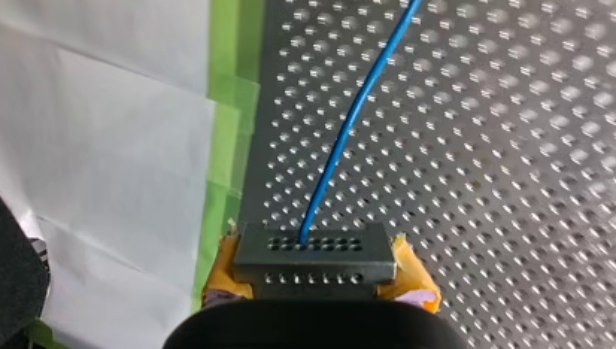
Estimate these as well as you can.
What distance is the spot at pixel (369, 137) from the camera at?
364 mm
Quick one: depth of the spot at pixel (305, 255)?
114 mm
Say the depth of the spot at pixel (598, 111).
297 mm
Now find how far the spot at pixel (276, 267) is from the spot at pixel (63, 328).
668 mm
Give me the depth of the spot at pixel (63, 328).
647 mm
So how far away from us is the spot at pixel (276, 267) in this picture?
112 mm
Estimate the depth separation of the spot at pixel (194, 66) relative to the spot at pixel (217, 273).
292 mm
